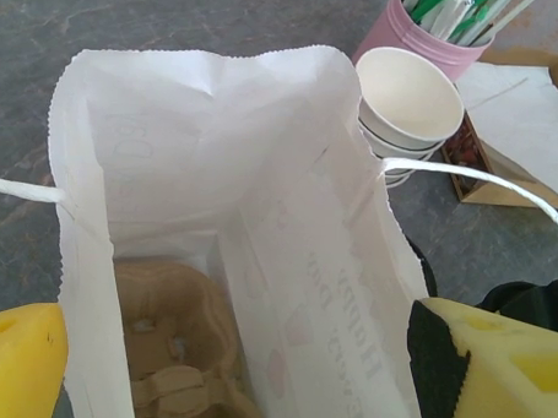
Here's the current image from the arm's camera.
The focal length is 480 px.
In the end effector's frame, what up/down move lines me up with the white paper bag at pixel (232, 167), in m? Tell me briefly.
You'd move 0.06 m down.
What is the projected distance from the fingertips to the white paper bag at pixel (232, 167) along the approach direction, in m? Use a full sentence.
The fingertips would come level with the white paper bag at pixel (232, 167) after a forward move of 0.17 m.
